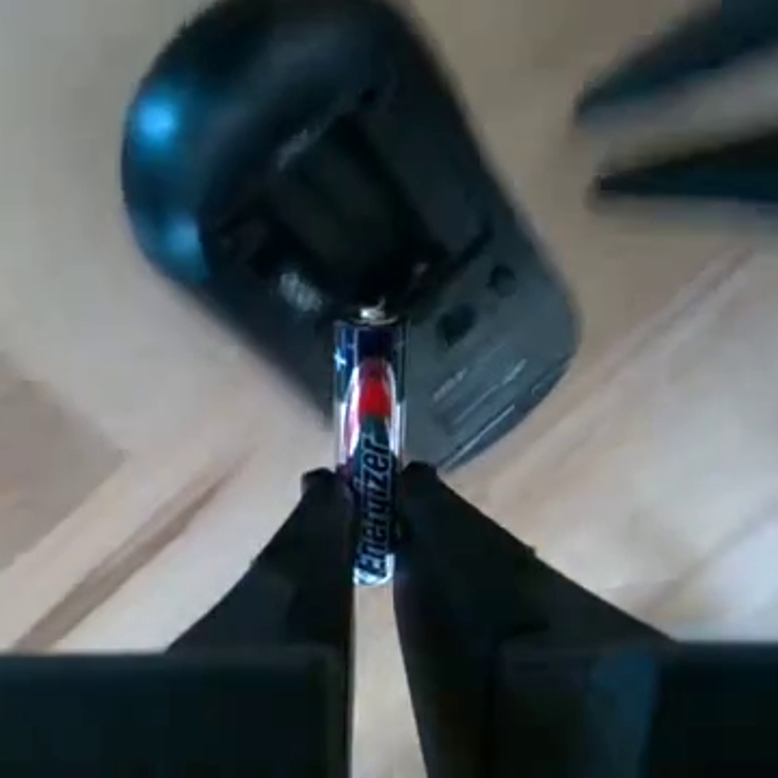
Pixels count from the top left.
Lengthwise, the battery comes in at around 0.038 m.
